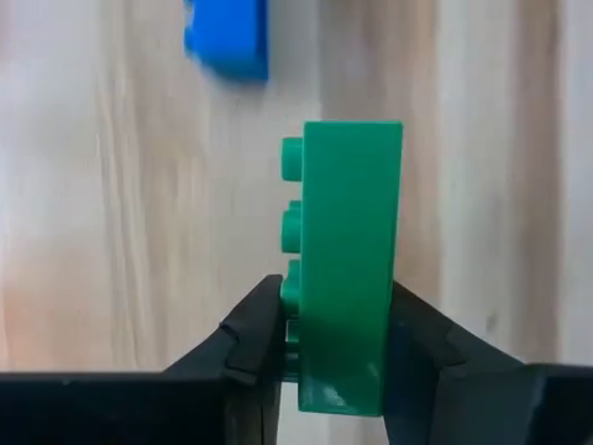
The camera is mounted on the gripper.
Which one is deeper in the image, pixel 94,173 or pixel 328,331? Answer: pixel 94,173
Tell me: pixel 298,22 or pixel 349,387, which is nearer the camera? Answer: pixel 349,387
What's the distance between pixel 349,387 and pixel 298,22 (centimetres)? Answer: 13.2
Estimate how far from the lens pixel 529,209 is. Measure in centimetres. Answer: 15.4
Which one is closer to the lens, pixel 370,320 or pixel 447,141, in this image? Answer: pixel 370,320
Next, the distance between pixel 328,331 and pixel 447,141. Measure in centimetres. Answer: 10.4
